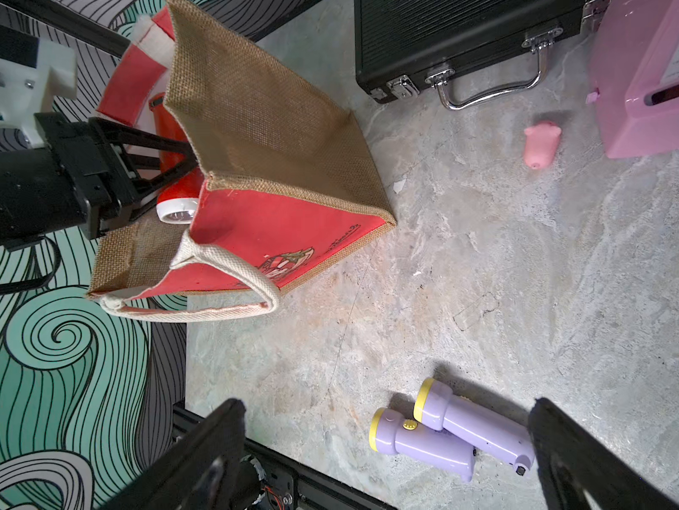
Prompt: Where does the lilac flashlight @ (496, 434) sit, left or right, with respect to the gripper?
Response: Right for the lilac flashlight @ (496, 434).

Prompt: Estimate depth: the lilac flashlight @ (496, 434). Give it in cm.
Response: Estimated at 28.9 centimeters.

